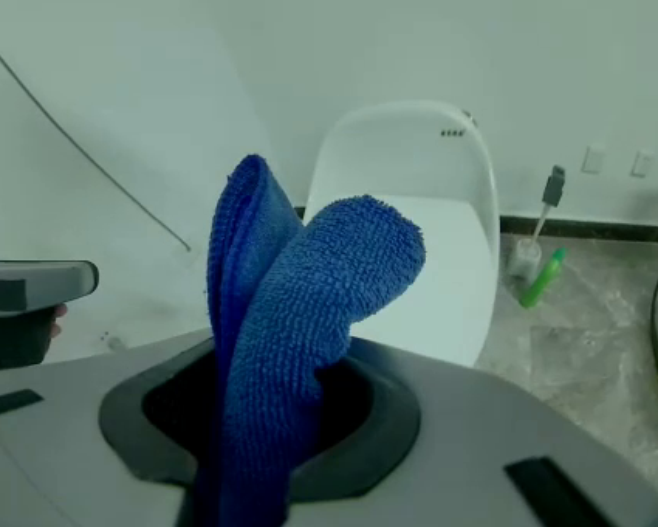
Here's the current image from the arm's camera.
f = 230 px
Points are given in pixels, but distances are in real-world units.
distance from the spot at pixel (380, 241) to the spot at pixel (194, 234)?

That's roughly 74.0 cm.

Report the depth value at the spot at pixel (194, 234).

66.7 cm.

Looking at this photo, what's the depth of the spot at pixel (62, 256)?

About 31.2 cm from the camera.

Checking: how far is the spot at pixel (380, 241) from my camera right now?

8.2 cm.

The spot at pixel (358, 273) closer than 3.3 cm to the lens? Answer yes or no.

no

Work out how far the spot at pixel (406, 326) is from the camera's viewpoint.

40.9 cm.

